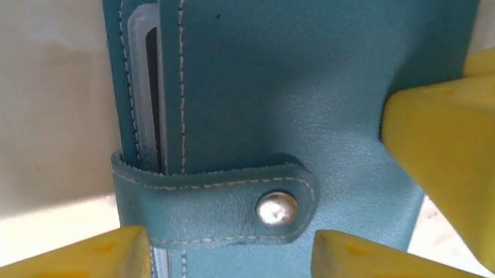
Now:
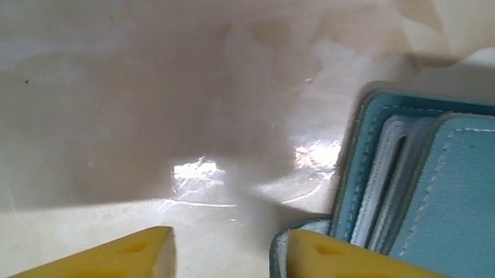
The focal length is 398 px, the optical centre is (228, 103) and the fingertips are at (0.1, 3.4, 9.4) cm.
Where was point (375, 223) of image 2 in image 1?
[159, 140]
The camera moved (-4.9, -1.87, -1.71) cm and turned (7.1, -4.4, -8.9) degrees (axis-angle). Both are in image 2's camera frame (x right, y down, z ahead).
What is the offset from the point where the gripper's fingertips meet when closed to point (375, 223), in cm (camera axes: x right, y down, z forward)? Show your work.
Same point in image 1: (159, 140)
Lens distortion: small
Corrected for the turn = (159, 140) rotated by (-7.1, 4.4, 8.9) degrees = (180, 181)
Disparity in x = 180 - 375 = -195 px
Pixels from centre = 180 - 228 = -48 px
Depth = (focal length · move right - pixels from centre · move ahead) / disparity = (398 · (-4.9) - (-48) · (-1.71)) / (-195) = (-1950.2 - 82.08) / (-195) = -2032.28 / (-195) = 10.4 cm
Right of the camera = (x - centre x) · depth / focal length = (375 - 228) · 10.4 / 398 = 3.8 cm
Down from the camera = (y - centre y) · depth / focal length = (223 - 103) · 10.4 / 398 = 3.1 cm
Offset = (right, down, depth) - fingertips = (3.8, 3.1, 10.4) - (0.1, 3.4, 9.4) = (3.7, -0.3, 1.0) cm
Between the fingers? maybe
